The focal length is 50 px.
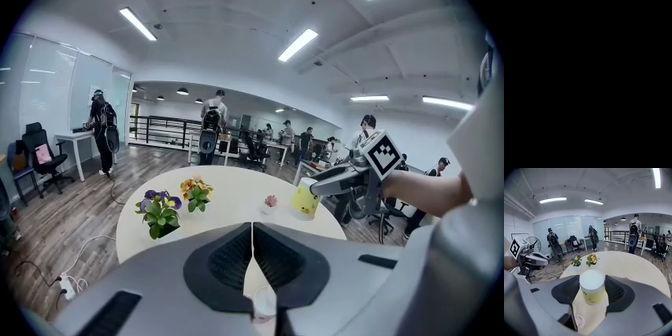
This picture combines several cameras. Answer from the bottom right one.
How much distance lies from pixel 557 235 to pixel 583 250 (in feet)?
6.332

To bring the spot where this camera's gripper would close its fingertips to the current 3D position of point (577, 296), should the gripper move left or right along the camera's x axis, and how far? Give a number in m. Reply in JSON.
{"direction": "left", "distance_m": 0.071}

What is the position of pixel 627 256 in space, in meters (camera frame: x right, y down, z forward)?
(0.523, 0.065, 0.536)

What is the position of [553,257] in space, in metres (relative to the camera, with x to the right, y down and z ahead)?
(-2.172, 0.319, 2.811)

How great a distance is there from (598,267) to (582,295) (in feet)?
0.917

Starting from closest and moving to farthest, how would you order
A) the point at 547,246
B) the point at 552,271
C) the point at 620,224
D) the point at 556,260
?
the point at 552,271
the point at 556,260
the point at 547,246
the point at 620,224

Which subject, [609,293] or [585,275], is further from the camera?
[585,275]

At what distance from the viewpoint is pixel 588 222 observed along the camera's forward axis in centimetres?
344.8

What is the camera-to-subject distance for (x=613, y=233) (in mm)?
3953

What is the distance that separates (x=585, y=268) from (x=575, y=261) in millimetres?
130

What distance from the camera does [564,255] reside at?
2869 millimetres

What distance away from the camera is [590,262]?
40.2cm

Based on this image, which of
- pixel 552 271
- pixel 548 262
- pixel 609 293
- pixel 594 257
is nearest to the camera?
pixel 609 293

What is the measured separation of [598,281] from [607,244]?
144.77 inches

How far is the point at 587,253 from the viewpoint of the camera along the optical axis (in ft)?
8.720

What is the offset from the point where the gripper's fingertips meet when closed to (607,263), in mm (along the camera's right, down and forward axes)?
(205, 76, 383)

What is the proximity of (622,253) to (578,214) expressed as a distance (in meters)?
3.687

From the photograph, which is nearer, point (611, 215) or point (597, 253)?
point (597, 253)

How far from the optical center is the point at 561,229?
110.72 inches

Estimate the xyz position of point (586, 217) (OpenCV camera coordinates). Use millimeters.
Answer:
(-174, -2534, 3247)

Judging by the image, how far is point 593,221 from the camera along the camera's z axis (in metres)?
3.544

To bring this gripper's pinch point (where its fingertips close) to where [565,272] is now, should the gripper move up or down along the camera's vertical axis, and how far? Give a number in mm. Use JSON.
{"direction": "down", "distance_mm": 149}

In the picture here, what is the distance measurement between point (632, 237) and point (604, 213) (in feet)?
11.393

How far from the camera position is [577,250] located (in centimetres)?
323.9

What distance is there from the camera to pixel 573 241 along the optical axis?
3056 millimetres

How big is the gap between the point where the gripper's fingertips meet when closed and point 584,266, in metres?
0.419
